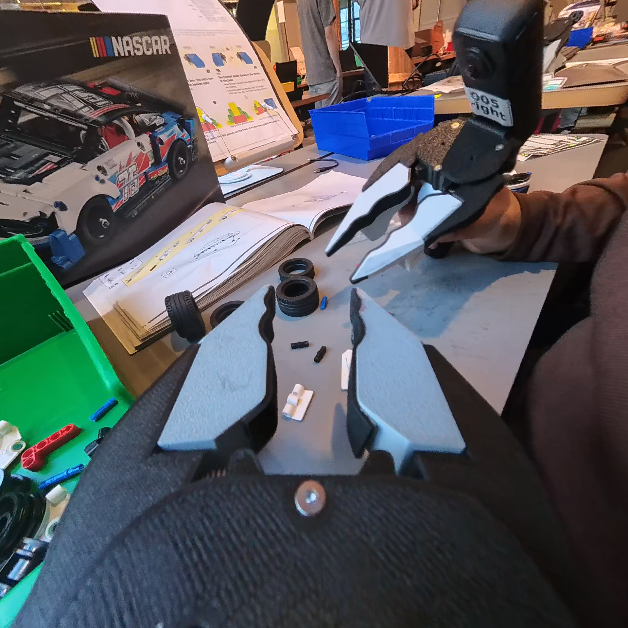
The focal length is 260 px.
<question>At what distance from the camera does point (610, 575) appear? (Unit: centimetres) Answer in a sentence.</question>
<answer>I'd estimate 12.6cm.</answer>
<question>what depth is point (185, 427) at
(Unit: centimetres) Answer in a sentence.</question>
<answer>It's roughly 6.6cm from the lens.</answer>
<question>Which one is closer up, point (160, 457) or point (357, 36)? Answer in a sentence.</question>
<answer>Point (160, 457) is the nearer one.</answer>
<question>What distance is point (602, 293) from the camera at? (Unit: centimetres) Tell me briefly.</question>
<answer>Somewhere near 15.9cm.</answer>
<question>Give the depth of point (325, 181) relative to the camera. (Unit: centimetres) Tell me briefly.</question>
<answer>Approximately 57.3cm.</answer>
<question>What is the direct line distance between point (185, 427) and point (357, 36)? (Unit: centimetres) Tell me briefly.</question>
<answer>Just about 593.4cm.</answer>
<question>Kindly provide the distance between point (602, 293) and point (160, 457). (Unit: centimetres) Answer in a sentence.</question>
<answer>My estimate is 23.5cm.</answer>
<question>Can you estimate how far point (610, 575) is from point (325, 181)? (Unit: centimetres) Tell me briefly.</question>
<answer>Close to 61.9cm.</answer>
